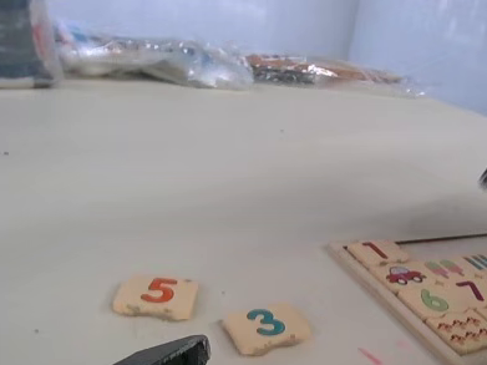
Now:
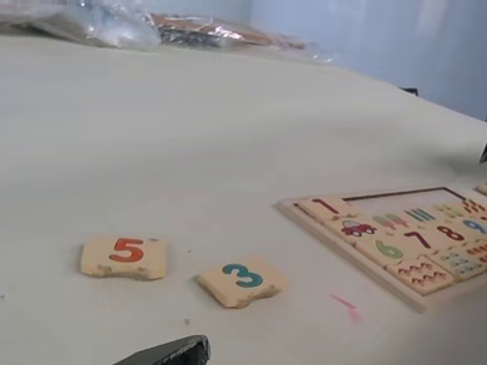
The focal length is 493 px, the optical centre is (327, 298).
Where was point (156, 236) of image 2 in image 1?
[191, 277]
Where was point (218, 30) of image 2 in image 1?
[311, 68]
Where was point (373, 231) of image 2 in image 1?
[421, 279]
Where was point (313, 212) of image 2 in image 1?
[360, 256]
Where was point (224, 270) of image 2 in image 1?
[249, 316]
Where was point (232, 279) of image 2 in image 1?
[254, 326]
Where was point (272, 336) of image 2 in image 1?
out of view
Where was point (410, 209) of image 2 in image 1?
[471, 256]
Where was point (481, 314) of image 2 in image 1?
out of view
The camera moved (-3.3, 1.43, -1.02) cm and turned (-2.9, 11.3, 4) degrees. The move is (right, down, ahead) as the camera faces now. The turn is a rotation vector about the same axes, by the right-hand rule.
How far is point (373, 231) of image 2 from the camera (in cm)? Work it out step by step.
Match in image 1: (421, 279)
Lens distortion: small
With the camera's turn undone = (421, 279) rotated by (2.9, -11.3, -4) degrees = (320, 251)
Disparity in x = 320 − 373 = -53 px
Pixels from centre = 320 − 327 = -7 px
Depth = (focal length × move right − pixels from centre × move ahead) ÷ disparity = (493 × (-3.3) − (-7) × (-1.02)) ÷ (-53) = (-1626.9 − 7.14) ÷ (-53) = -1634.04 ÷ (-53) = 30.8 cm
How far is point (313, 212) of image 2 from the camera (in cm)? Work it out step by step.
Match in image 1: (360, 256)
Lens distortion: small
With the camera's turn undone = (360, 256) rotated by (2.9, -11.3, -4) degrees = (258, 231)
Disparity in x = 258 − 313 = -55 px
Pixels from centre = 258 − 327 = -69 px
Depth = (focal length × move right − pixels from centre × move ahead) ÷ disparity = (493 × (-3.3) − (-69) × (-1.02)) ÷ (-55) = (-1626.9 − 70.38) ÷ (-55) = -1697.28 ÷ (-55) = 30.9 cm
